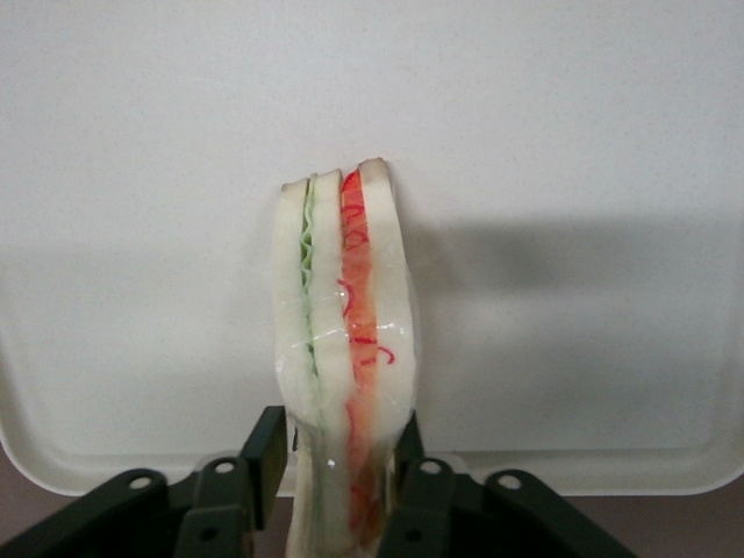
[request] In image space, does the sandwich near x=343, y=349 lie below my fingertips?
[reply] No.
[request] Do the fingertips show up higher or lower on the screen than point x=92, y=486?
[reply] The fingertips are higher in the picture.
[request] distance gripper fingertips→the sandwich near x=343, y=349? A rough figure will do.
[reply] 0.04 metres from the fingertips.
